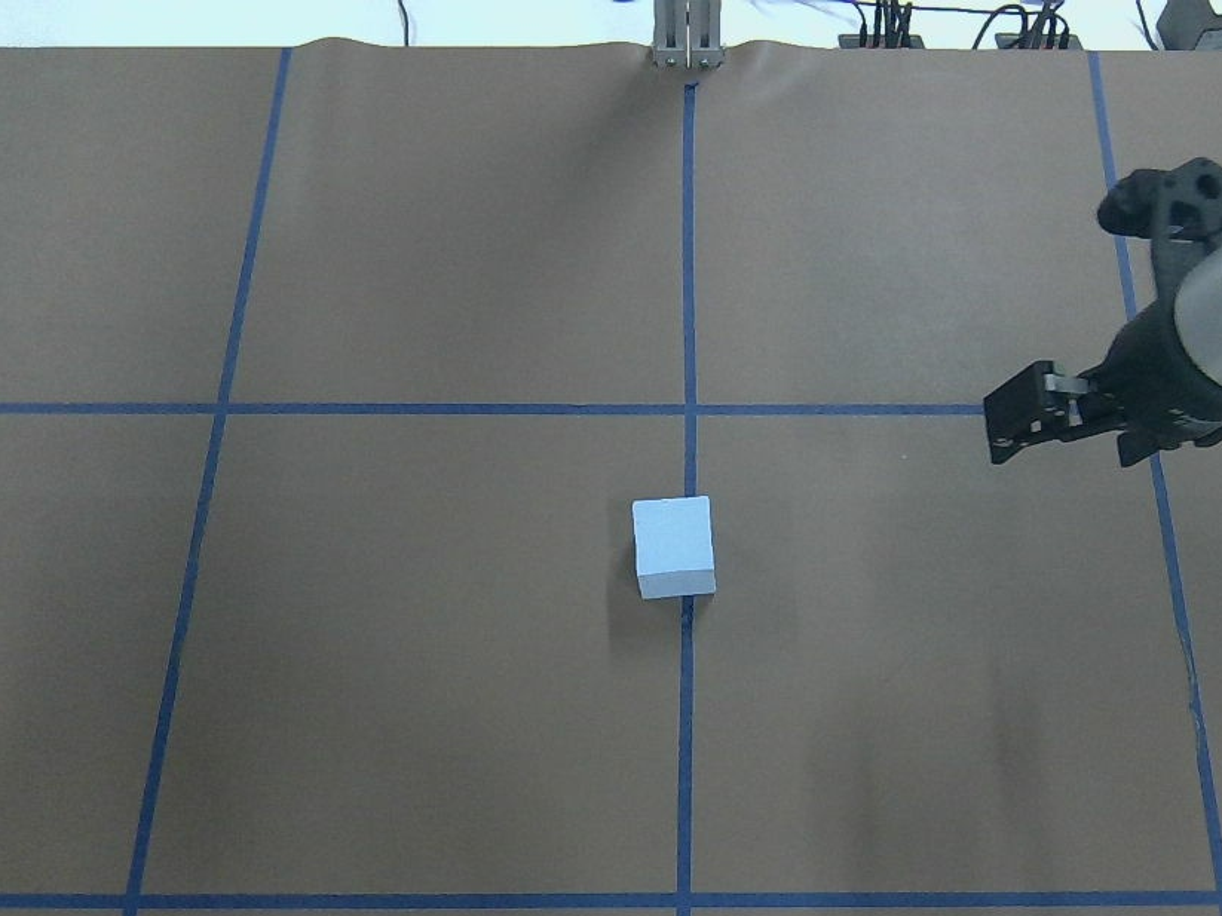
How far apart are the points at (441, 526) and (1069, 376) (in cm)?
55.9
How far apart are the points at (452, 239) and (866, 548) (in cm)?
47.5
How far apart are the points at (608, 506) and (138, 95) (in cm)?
64.7
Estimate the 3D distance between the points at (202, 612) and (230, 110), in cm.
51.1
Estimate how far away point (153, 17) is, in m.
1.193
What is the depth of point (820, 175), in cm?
98.6
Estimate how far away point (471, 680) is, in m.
0.814
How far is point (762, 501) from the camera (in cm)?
86.8
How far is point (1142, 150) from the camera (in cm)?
100.2
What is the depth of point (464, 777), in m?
0.789
